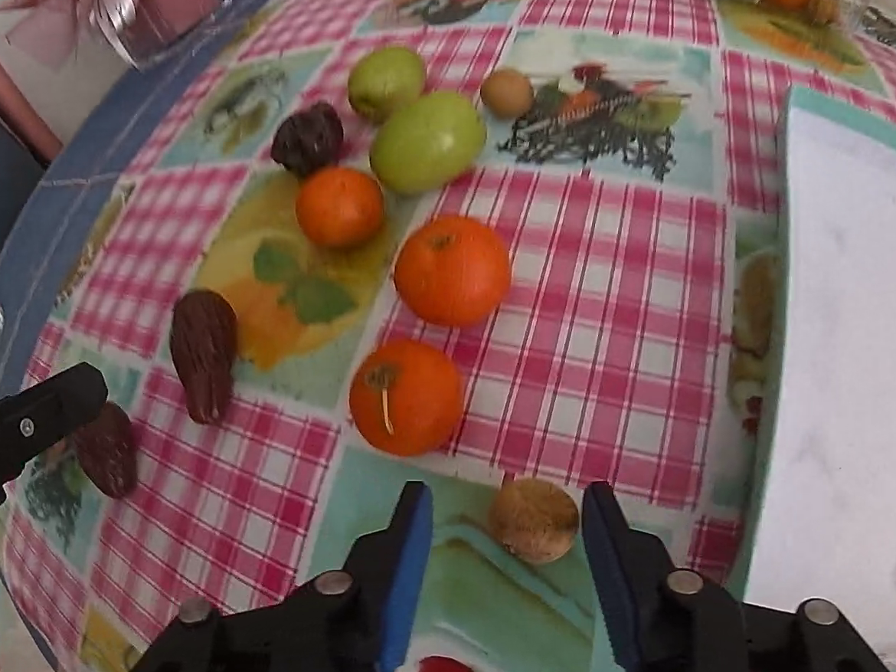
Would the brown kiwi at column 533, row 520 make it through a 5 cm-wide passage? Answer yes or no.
Yes.
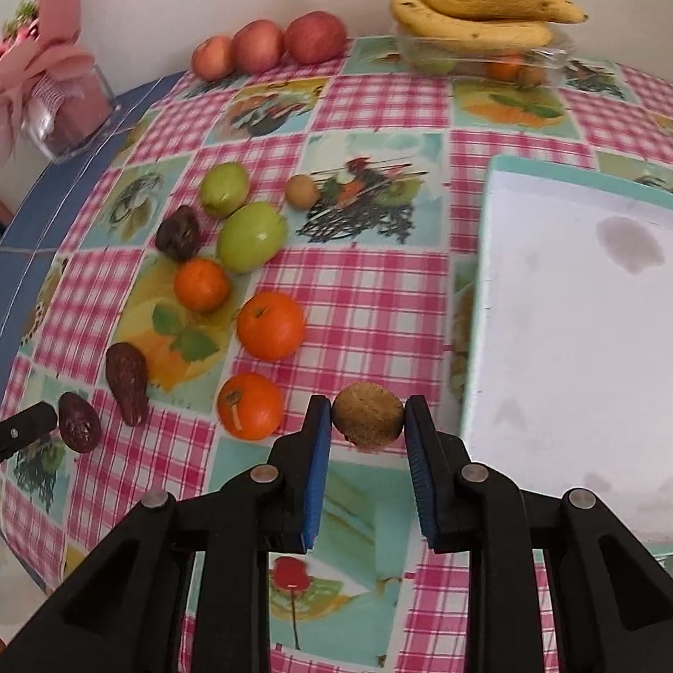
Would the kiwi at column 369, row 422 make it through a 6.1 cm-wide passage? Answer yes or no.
Yes.
